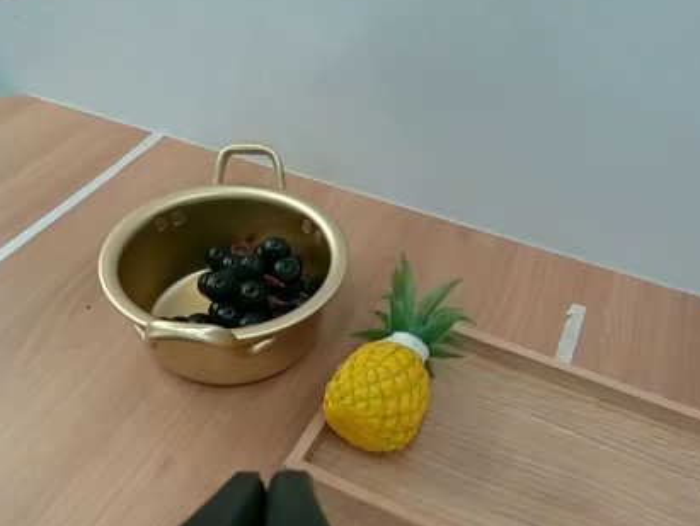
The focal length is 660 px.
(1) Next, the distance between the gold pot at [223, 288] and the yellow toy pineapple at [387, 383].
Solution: 0.134m
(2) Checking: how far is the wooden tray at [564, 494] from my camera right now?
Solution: 0.386m
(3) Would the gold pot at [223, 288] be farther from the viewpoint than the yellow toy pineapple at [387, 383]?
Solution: yes
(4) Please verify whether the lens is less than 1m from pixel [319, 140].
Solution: yes
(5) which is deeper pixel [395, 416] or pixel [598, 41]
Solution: pixel [598, 41]
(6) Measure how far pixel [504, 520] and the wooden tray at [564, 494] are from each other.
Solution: 0.043m
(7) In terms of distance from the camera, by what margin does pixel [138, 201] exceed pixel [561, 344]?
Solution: 0.115m
